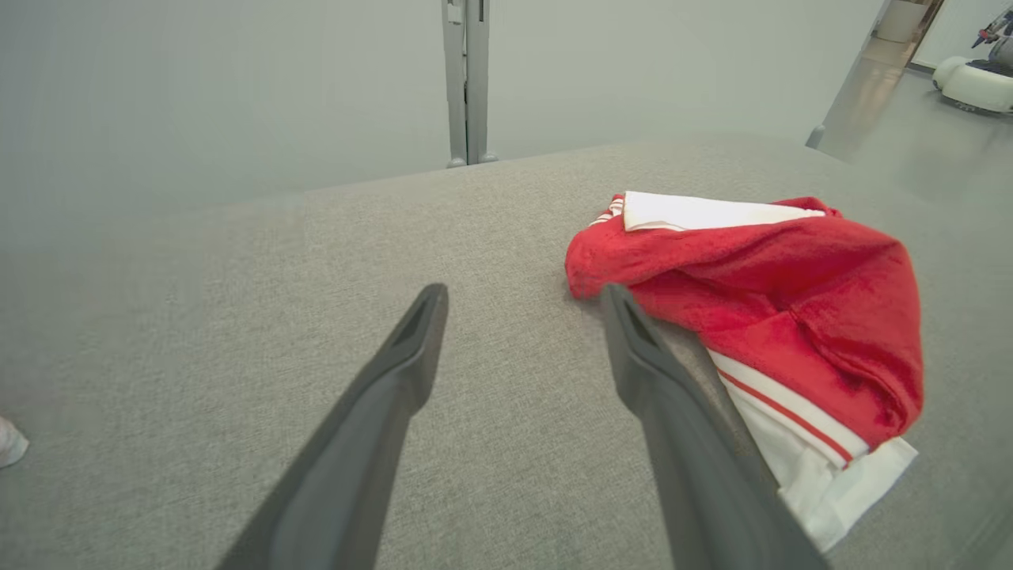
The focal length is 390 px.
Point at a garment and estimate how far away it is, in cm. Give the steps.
Location: (772, 275)
Endpoints: (666, 196), (916, 453)
Size in the image = sqrt((916 - 666)**2 + (453 - 196)**2) = 359 px
True size ~ 21.3 cm
Distance = focal length * true size / size in the image = 390 * 21.3 / 359 = 23.1 cm
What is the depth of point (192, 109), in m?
0.536
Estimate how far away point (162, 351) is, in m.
0.232
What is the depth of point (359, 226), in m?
0.338
